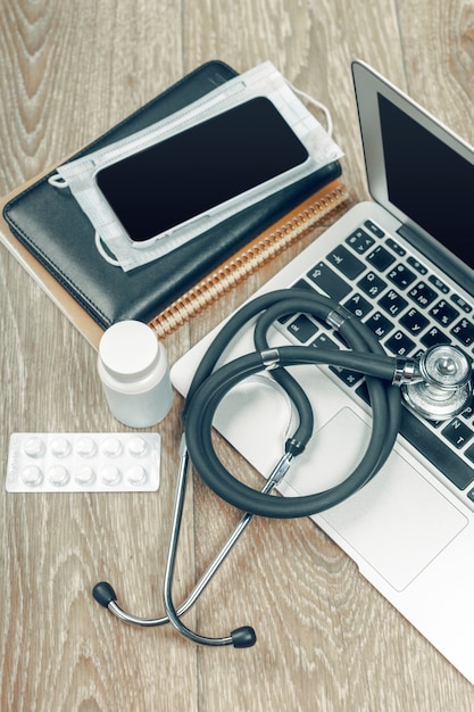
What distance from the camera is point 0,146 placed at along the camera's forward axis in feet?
2.90

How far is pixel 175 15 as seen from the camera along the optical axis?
0.93 m

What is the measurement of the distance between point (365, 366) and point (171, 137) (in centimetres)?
31

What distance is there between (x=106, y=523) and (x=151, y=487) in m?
0.05

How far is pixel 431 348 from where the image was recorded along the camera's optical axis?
71cm

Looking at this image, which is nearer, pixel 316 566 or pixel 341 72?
pixel 316 566

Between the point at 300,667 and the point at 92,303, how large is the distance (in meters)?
0.37

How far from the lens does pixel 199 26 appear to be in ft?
3.05

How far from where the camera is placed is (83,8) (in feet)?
3.06

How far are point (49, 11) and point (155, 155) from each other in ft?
0.82

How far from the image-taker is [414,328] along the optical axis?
30.2 inches

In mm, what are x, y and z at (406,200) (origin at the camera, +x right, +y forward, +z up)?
(155, 775, 142)

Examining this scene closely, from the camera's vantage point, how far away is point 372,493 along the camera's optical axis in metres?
0.73

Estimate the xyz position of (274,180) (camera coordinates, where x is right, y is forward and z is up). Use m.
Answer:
(0.04, 0.81, 0.17)

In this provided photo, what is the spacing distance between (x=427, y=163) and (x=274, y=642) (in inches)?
16.4

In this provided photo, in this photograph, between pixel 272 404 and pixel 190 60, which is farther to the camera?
pixel 190 60

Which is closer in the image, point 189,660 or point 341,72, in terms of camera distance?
point 189,660

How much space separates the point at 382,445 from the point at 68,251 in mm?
344

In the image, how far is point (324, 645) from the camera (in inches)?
28.1

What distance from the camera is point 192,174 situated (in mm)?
810

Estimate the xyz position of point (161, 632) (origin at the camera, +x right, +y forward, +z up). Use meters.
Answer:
(-0.06, 0.72, -0.24)
